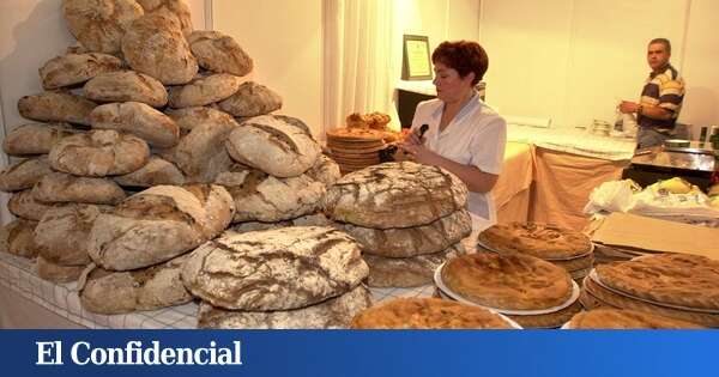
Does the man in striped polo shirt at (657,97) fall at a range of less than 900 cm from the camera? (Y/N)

Y

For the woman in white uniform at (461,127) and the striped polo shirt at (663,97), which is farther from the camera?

My answer is the striped polo shirt.

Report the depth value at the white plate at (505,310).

175.4 cm, roughly.

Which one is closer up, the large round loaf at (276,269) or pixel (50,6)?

The large round loaf at (276,269) is in front.

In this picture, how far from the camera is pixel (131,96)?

Somewhere near 224.8 cm.

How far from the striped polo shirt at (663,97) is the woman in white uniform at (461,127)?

Approximately 232.0 cm.

